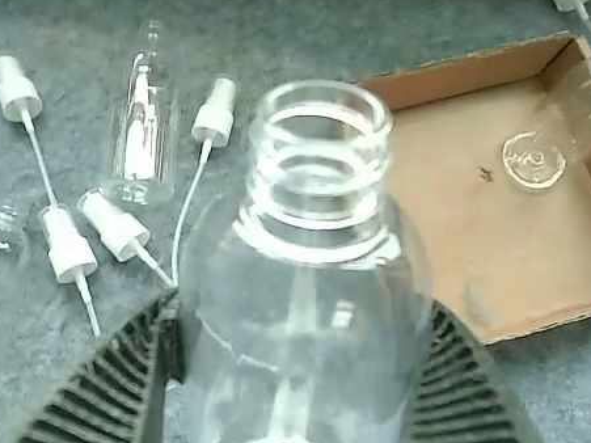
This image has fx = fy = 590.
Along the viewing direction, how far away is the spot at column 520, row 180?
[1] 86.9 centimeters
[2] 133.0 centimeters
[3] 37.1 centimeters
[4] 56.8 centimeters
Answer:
3
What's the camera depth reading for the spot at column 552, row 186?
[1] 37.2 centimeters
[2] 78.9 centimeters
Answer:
1
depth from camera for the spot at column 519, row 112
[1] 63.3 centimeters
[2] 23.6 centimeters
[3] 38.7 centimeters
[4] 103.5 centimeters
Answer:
3
